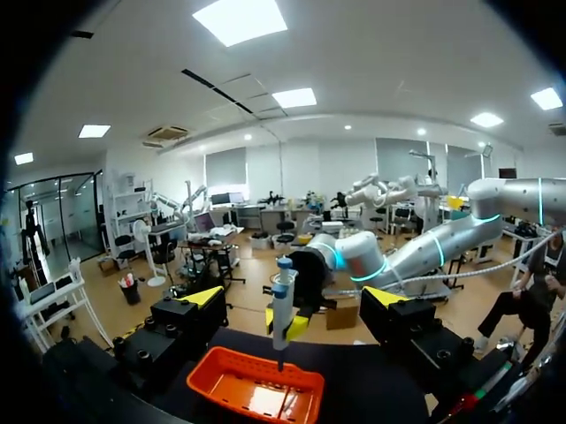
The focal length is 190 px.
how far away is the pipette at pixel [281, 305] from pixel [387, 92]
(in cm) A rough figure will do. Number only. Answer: 300
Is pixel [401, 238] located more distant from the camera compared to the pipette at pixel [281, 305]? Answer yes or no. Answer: yes
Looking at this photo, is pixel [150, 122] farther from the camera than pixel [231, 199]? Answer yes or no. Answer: no
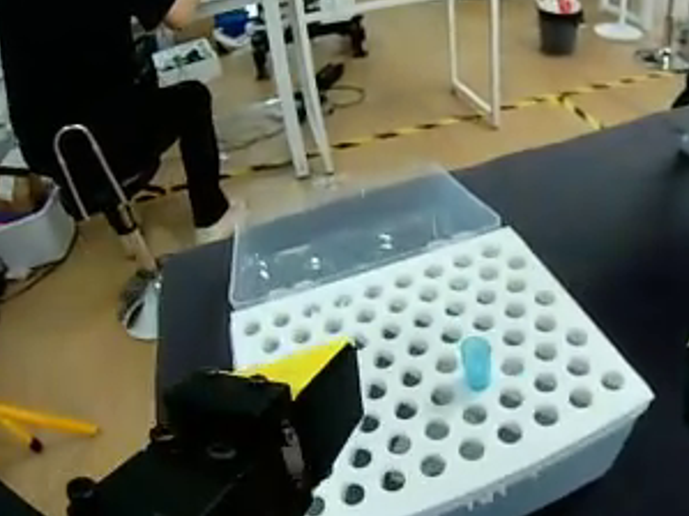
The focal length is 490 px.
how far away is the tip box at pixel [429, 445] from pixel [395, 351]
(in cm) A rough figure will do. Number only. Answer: 4
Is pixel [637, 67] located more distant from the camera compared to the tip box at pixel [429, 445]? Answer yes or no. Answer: yes
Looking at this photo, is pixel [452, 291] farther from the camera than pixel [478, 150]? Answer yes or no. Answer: no
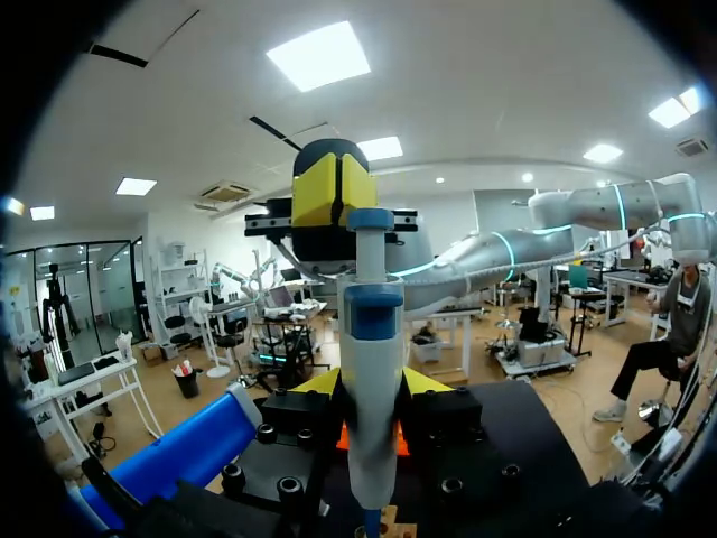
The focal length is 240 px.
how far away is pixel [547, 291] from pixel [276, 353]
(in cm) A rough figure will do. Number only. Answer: 293
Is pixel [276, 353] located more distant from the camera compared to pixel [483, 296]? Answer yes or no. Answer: no
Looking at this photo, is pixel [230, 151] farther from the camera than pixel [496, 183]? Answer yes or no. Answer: no
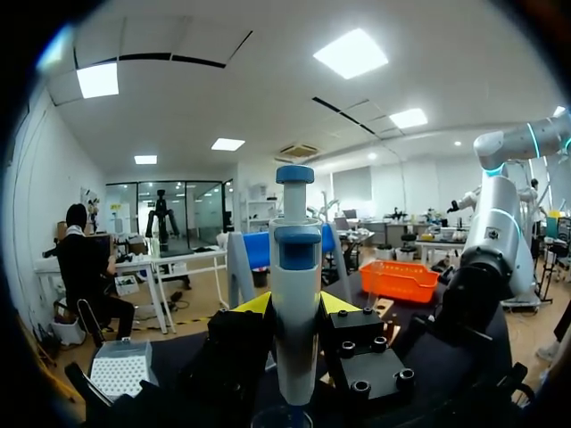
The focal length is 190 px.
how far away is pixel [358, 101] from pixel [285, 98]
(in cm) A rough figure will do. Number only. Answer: 102
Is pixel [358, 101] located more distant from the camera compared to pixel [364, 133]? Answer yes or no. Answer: no
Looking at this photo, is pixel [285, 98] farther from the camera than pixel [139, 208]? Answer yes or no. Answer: no
